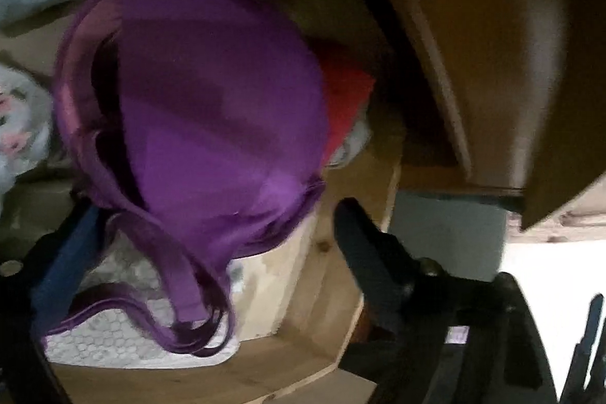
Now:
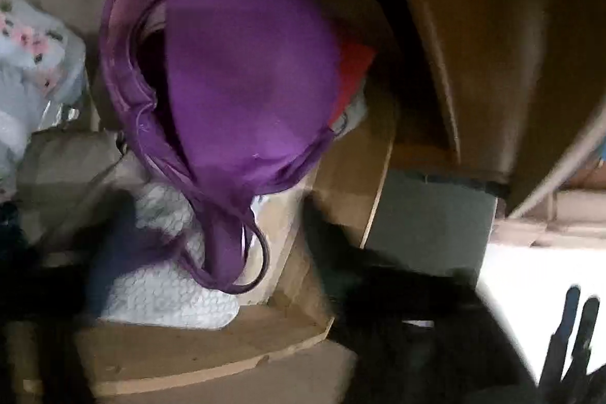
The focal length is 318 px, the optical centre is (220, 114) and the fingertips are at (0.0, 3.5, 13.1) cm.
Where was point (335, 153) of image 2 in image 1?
[337, 184]
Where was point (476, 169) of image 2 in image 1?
[488, 185]
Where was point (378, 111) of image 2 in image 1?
[382, 130]
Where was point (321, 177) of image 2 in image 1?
[325, 207]
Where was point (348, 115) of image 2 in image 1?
[349, 143]
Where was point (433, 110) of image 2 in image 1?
[439, 127]
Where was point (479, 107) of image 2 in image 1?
[488, 119]
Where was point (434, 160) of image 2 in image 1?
[443, 179]
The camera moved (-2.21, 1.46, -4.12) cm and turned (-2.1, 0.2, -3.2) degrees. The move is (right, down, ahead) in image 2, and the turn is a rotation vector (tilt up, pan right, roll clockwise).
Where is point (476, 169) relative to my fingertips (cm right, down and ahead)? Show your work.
Match in image 1: (488, 185)
Lens distortion: too large to triangulate
Estimated depth: about 22.9 cm
Right of the camera: about 24.7 cm
Down from the camera: about 5.3 cm
Offset = (right, down, depth) - fingertips = (24.7, 5.3, 22.9) - (0.0, 3.5, 13.1) = (24.7, 1.8, 9.8) cm
Is that point where the fingertips would close? no
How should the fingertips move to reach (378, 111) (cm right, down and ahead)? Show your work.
Match in image 1: (382, 130)
Lens distortion: too large to triangulate
Estimated depth: about 30.6 cm
Right of the camera: about 16.7 cm
Down from the camera: about -0.4 cm
Offset = (right, down, depth) - fingertips = (16.7, -0.4, 30.6) - (0.0, 3.5, 13.1) = (16.7, -3.9, 17.5) cm
Is that point where the fingertips would close? no
